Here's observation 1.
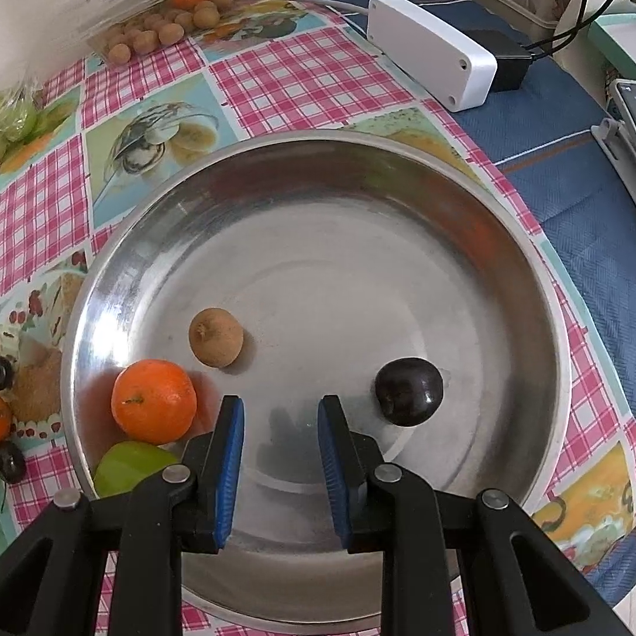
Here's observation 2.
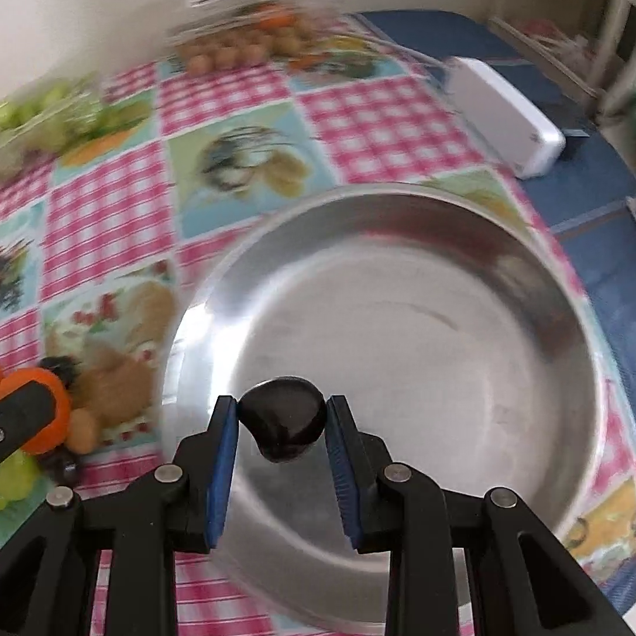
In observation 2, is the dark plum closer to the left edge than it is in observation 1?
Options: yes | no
yes
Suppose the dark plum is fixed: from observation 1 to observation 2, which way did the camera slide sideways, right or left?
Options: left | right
right
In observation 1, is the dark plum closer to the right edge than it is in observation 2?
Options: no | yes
yes
